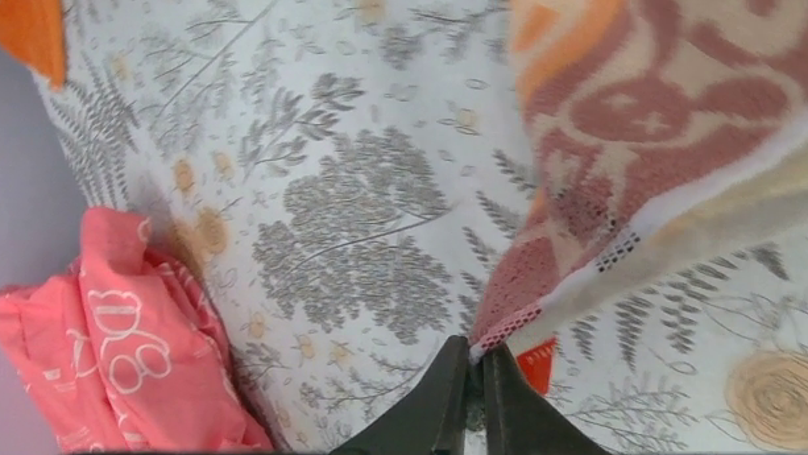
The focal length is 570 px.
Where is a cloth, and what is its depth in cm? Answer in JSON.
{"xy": [112, 338], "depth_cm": 33.6}
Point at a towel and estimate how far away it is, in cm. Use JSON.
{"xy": [745, 86], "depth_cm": 16.1}
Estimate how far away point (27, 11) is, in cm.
38.1
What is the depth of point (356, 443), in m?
0.08
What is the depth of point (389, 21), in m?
0.24
